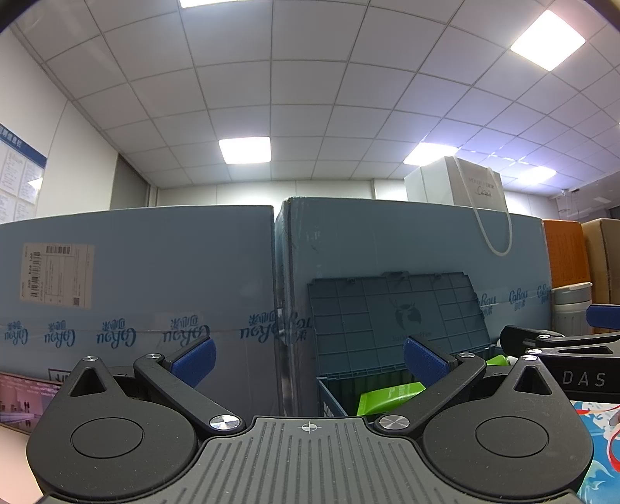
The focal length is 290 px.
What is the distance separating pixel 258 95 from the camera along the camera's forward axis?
2235 millimetres

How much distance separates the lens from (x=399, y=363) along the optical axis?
0.867ft

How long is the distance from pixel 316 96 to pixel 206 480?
109.66 inches

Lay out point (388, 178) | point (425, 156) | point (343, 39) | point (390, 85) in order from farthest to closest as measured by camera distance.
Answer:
point (388, 178), point (425, 156), point (390, 85), point (343, 39)

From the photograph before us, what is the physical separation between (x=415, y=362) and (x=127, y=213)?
32.5 centimetres

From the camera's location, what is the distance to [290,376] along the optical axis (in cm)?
29.2

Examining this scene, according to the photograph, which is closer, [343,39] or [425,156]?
[343,39]

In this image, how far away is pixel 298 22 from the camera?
1.42 metres

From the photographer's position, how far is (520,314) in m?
0.36

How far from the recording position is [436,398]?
6.8 cm

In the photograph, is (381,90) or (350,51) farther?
(381,90)

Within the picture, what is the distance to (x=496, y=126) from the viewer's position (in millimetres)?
2625

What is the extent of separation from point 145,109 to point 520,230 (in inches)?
115.36

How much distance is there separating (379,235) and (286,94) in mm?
2481

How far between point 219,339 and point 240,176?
4020mm

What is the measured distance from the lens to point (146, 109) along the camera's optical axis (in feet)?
6.91

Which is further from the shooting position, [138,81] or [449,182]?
[138,81]

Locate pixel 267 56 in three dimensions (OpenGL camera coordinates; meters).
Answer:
(-0.333, 1.601, -1.747)

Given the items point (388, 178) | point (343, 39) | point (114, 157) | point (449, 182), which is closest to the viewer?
point (449, 182)

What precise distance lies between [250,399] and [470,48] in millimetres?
2594

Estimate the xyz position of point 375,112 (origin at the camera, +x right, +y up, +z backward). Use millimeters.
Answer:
(656, 1584, -2594)

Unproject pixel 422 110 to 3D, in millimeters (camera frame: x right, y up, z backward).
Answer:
(1142, 1621, -2504)

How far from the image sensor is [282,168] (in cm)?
382.9
